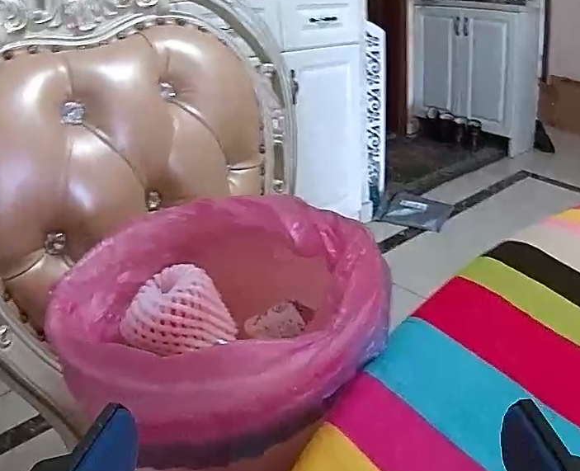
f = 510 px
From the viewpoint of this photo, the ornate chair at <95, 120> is 19 in away.
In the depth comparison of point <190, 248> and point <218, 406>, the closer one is point <218, 406>.
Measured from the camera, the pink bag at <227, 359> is 10 in away.
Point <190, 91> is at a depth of 23 in.
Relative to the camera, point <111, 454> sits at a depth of 4 in.
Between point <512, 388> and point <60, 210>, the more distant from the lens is point <60, 210>.
